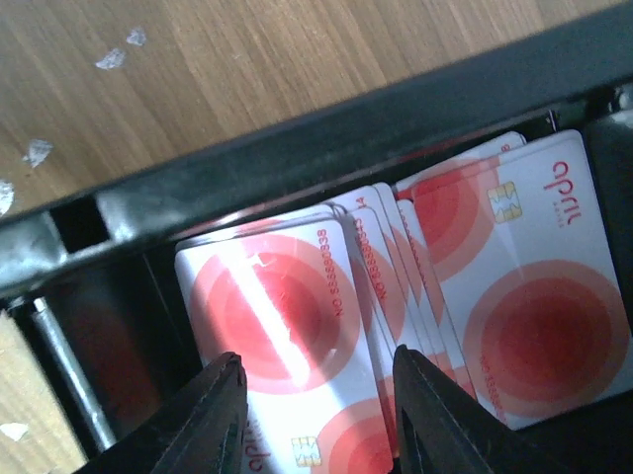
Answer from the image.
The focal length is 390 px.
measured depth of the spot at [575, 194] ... 108 mm
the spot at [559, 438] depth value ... 117 mm
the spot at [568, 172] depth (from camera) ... 107 mm
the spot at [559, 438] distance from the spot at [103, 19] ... 193 mm
